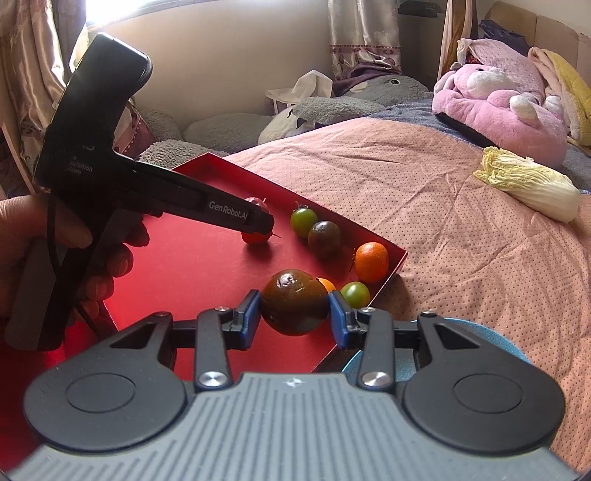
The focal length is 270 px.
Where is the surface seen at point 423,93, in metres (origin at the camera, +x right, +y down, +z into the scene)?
(0.628, -0.681, 1.124)

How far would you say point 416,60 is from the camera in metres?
1.452

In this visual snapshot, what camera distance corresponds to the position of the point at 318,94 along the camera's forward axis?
1203mm

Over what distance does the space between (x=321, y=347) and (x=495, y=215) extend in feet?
1.025

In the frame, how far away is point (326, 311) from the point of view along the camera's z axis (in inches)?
5.16

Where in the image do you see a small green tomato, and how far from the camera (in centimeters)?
[355, 294], 22.3 centimeters

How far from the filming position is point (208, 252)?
298mm

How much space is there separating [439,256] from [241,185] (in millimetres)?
277

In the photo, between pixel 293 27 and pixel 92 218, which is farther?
pixel 293 27

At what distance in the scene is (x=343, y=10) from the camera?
3.786 ft

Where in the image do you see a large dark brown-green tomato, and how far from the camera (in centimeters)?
(294, 302), 12.6 centimeters

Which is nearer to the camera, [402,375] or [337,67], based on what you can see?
[402,375]

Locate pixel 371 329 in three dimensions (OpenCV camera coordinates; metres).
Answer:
(0.025, 0.032, 0.084)

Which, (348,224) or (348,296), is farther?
(348,224)

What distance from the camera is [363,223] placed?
1.092ft

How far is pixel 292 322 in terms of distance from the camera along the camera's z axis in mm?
126

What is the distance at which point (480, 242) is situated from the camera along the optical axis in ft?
0.967

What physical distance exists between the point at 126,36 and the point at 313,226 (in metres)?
1.181

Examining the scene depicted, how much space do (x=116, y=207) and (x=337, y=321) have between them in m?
0.125
